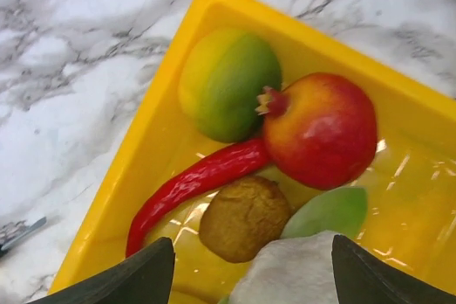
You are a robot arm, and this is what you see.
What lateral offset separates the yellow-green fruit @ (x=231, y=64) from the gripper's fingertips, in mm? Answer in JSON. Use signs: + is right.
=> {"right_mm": -13}
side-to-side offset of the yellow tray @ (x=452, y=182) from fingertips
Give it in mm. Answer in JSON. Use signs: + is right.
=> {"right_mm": 149}
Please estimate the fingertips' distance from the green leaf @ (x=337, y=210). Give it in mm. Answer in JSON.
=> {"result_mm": 88}
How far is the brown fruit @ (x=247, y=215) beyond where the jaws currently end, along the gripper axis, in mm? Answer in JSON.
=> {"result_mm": 58}
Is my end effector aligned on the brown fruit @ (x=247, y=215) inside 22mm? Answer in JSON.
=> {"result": false}
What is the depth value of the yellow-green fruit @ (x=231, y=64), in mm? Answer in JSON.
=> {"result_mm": 202}
